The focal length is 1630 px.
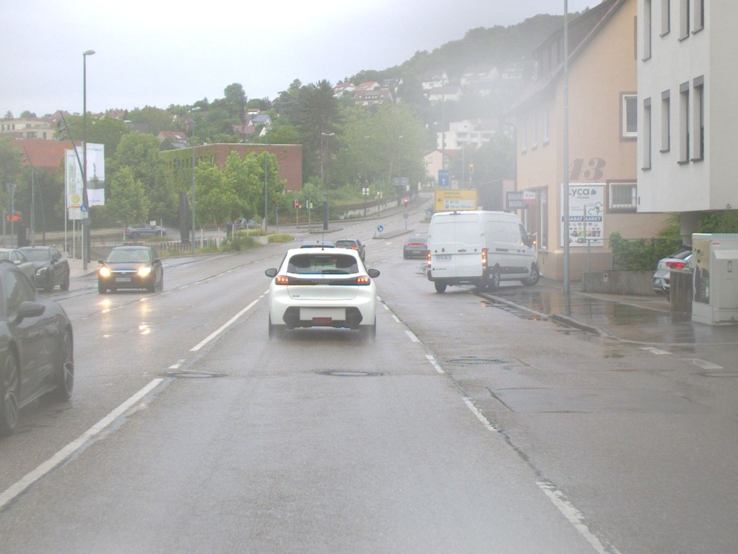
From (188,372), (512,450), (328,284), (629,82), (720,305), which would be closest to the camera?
(512,450)

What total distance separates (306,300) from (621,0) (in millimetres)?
38287

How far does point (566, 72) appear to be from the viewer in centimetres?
5719

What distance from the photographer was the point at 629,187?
189 ft

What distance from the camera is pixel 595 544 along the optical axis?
838cm

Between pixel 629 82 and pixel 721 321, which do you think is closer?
pixel 721 321

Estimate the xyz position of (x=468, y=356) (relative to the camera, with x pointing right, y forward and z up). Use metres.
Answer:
(1.34, 21.89, -1.06)

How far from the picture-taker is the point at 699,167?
3697 cm

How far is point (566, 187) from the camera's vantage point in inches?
2298

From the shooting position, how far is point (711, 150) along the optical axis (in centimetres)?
3609

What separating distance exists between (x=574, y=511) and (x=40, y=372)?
218 inches

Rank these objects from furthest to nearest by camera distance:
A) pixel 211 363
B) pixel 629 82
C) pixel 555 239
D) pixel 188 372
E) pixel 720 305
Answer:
pixel 555 239 > pixel 629 82 > pixel 720 305 > pixel 211 363 > pixel 188 372

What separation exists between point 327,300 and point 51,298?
1176 centimetres

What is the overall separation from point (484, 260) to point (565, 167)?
10112 mm

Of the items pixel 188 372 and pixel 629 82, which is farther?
pixel 629 82

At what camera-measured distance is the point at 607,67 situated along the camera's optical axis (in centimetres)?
5725

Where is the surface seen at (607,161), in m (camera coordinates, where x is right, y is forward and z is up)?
(8.39, 57.44, 4.05)

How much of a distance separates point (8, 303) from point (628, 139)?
46472mm

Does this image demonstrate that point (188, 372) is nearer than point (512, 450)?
No

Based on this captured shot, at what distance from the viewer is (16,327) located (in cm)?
1279

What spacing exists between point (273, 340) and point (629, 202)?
34.9 m

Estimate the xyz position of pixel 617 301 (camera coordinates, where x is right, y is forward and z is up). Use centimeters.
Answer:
(873, 5738, -88)

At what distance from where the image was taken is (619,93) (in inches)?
2256
